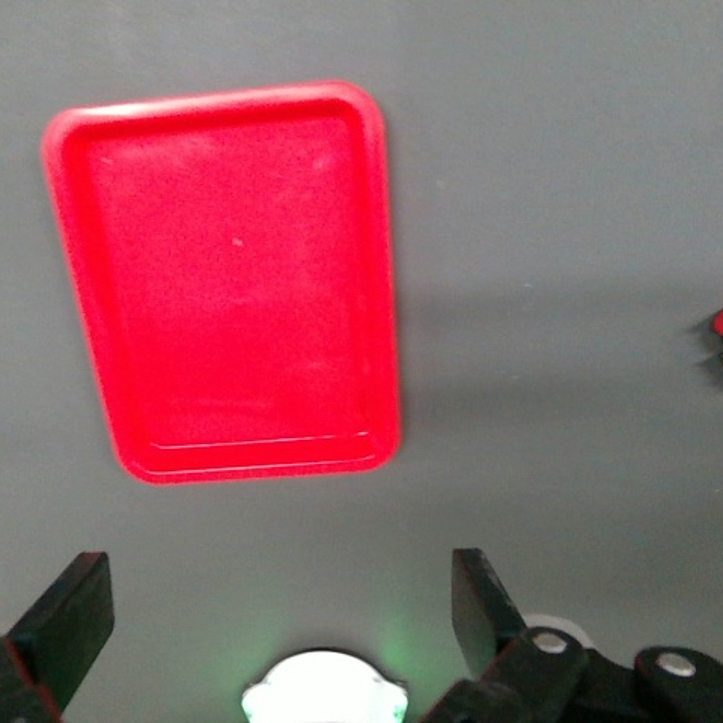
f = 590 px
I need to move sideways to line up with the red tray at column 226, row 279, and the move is 73 mm to the left.
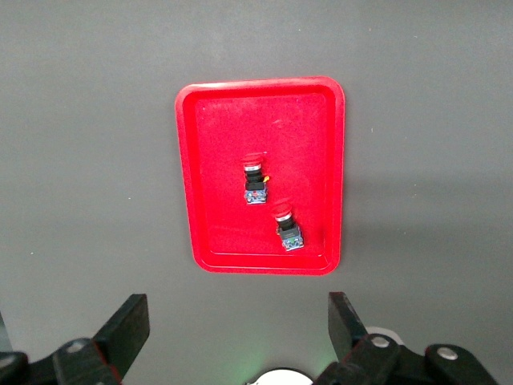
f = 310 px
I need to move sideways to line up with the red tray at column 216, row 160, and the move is 64 mm to the left.
